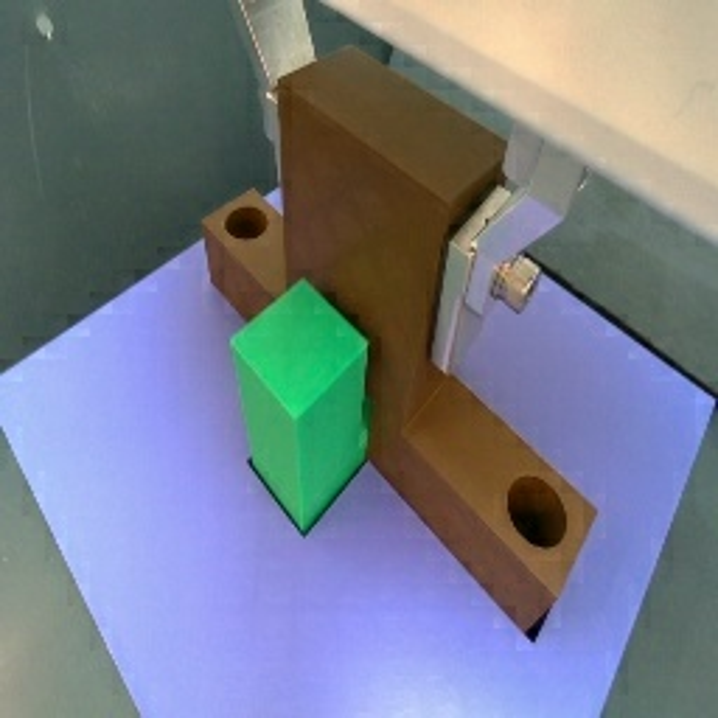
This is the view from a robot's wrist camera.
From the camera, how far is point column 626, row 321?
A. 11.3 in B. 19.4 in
A. 11.3 in

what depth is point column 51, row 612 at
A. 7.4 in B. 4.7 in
A. 7.4 in

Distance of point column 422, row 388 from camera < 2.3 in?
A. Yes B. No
B. No

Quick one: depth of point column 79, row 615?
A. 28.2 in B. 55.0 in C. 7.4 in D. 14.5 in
C. 7.4 in

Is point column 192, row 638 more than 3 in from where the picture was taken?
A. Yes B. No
A. Yes

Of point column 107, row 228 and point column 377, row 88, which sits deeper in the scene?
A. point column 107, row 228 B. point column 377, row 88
A. point column 107, row 228

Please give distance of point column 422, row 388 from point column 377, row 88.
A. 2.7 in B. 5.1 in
A. 2.7 in

